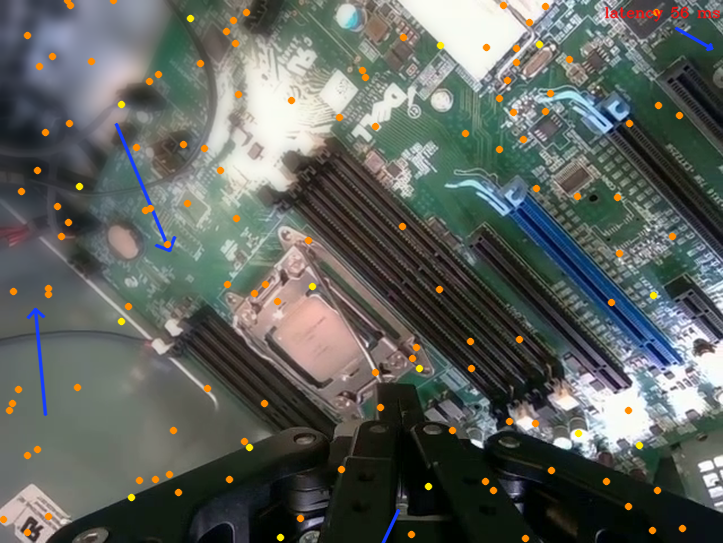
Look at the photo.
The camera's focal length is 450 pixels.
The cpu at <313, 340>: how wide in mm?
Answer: 41 mm, roughly.
